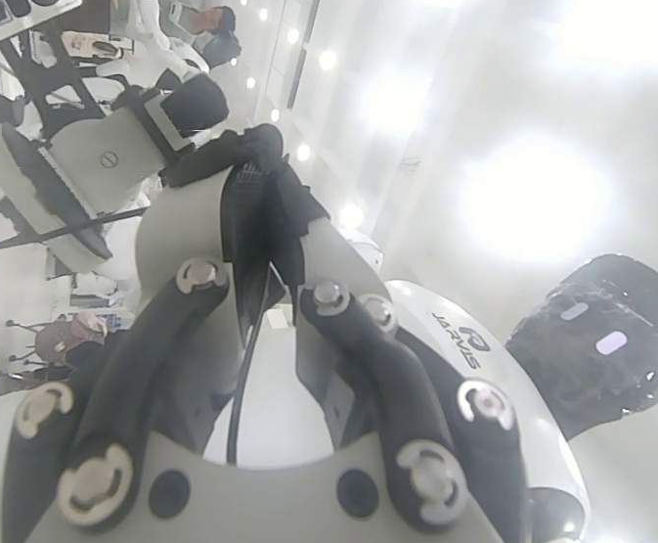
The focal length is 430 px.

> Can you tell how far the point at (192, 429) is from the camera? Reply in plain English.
The photo places the point at (192, 429) at a depth of 0.3 feet.
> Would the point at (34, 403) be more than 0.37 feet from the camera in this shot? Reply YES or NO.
NO
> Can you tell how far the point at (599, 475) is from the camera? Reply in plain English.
The depth of the point at (599, 475) is 11.1 feet.
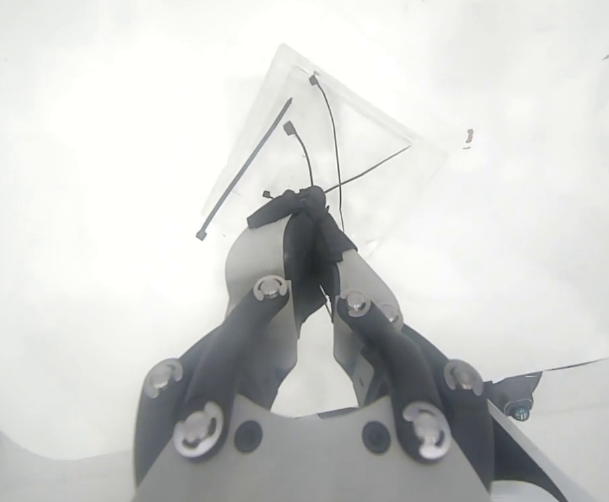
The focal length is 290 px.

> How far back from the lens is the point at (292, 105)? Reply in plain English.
The distance between the camera and the point at (292, 105) comes out to 0.6 feet.
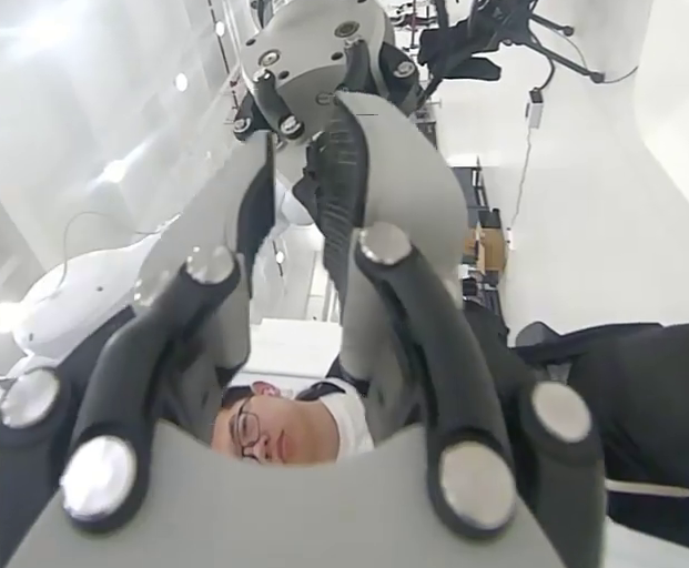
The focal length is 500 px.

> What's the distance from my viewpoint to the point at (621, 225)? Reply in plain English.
In this image, the depth of the point at (621, 225) is roughly 7.7 feet.
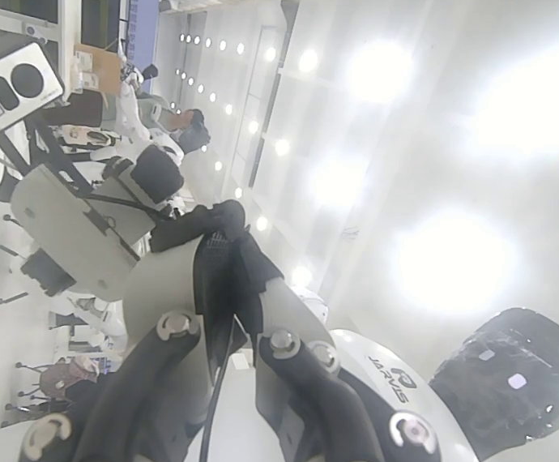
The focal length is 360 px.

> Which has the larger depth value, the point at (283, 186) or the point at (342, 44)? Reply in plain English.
Checking the point at (283, 186) against the point at (342, 44), the farther from the camera turns out to be the point at (283, 186).
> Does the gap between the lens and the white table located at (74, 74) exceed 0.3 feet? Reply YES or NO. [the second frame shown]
YES
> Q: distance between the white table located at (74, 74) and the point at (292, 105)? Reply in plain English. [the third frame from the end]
A straight line from the white table located at (74, 74) to the point at (292, 105) would be 0.4 feet long.
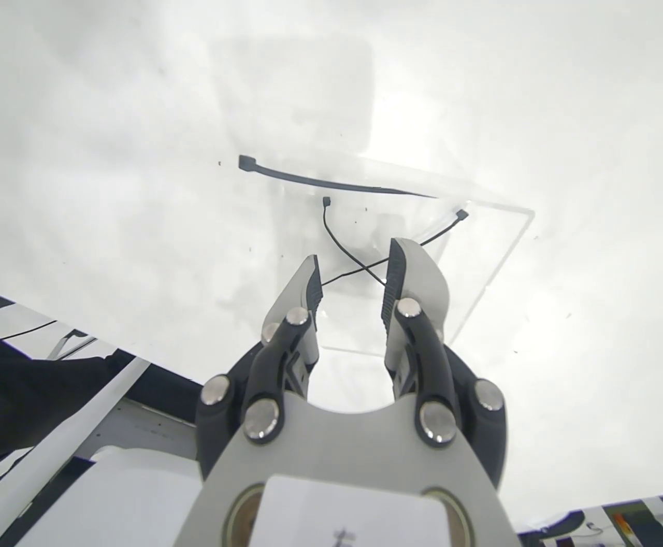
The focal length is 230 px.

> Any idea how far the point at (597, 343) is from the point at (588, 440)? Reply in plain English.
Straight-line distance, the point at (597, 343) to the point at (588, 440): 0.6 feet.
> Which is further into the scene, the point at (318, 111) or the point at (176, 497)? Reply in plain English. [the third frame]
Between the point at (318, 111) and the point at (176, 497), the object deeper in the scene is the point at (318, 111).
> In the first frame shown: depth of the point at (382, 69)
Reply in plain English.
The estimated depth of the point at (382, 69) from the camera is 15.4 feet.
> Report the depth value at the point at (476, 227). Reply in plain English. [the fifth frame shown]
The distance between the camera and the point at (476, 227) comes out to 0.4 feet.
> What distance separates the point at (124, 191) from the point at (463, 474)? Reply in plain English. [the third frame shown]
Measured point to point, the point at (124, 191) and the point at (463, 474) are 18.9 feet apart.
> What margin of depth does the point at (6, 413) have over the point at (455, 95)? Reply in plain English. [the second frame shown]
Subtracting the depth of the point at (455, 95) from that of the point at (6, 413) gives 0.5 feet.
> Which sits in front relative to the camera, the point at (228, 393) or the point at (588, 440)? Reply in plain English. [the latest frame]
The point at (228, 393) and the point at (588, 440) differ in depth, and the closer of them is the point at (228, 393).
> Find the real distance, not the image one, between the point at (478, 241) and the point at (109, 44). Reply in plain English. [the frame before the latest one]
The Euclidean distance from the point at (478, 241) to the point at (109, 44) measures 11.2 feet.
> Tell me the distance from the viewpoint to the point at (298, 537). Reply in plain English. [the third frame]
The camera is separated from the point at (298, 537) by 0.2 feet.
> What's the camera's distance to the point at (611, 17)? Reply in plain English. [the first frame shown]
The point at (611, 17) is at a depth of 9.3 feet.
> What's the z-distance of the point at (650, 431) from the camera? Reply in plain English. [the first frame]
By my estimate, the point at (650, 431) is 10.1 feet from the camera.
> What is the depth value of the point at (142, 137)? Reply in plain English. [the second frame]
From where the picture was taken, the point at (142, 137) is about 0.6 feet away.
